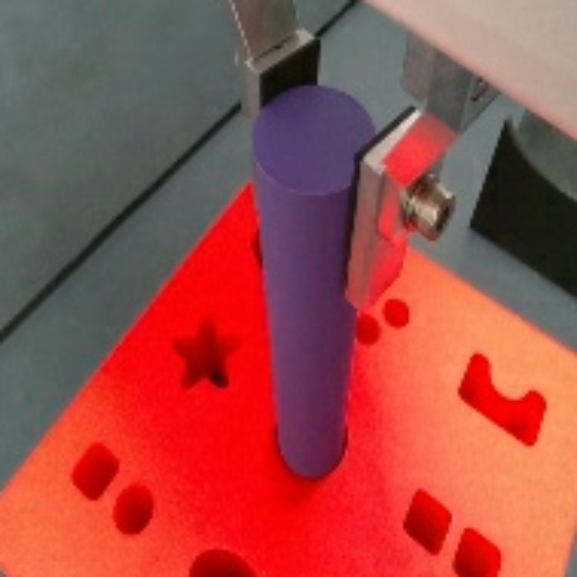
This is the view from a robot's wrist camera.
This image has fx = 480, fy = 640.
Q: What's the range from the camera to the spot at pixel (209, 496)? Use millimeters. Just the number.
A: 220
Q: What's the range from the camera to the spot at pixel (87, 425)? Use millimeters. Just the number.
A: 236
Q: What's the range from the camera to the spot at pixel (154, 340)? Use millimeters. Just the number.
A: 260
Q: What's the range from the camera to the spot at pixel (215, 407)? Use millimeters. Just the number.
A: 242
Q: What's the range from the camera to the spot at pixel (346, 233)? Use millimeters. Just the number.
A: 126
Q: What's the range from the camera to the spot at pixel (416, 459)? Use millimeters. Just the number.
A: 230
